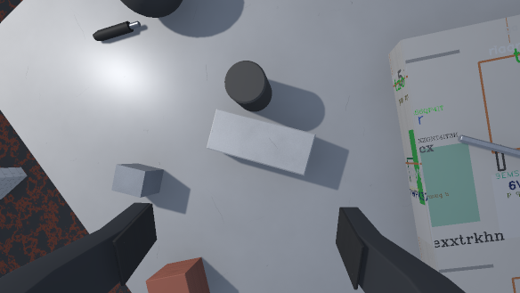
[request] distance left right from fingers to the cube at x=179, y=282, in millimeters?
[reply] Left 70 mm.
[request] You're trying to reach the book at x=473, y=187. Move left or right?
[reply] Right.
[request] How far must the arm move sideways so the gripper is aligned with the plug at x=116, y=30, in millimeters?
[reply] Left 147 mm.
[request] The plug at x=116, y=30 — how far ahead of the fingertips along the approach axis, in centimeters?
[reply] 18.6 cm.
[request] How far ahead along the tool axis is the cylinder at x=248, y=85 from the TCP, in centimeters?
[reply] 11.7 cm.
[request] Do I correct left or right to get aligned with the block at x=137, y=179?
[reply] Left.
